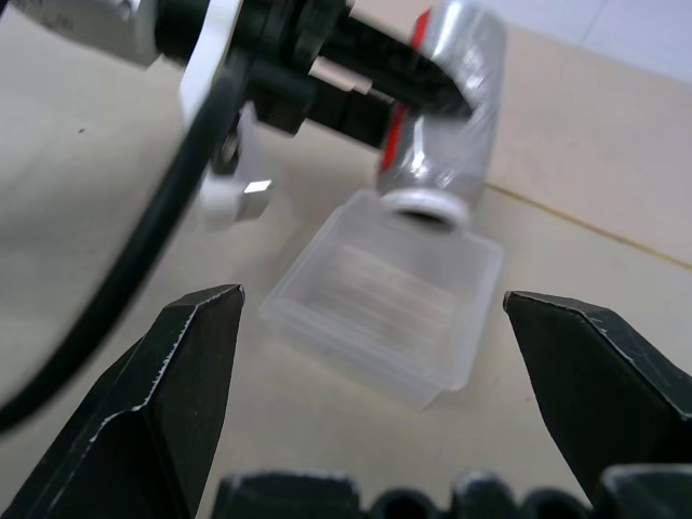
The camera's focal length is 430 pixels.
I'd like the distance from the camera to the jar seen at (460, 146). 17.7 cm.
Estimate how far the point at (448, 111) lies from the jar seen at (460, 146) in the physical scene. 1.6 cm.
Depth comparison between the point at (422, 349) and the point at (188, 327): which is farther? The point at (422, 349).
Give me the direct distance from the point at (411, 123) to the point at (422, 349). 11.9 cm.
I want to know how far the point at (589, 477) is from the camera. 7.3 cm.
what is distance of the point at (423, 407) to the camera 20.5 cm.
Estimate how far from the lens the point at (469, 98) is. 18.1 cm.
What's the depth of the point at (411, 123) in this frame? 18.0 cm.
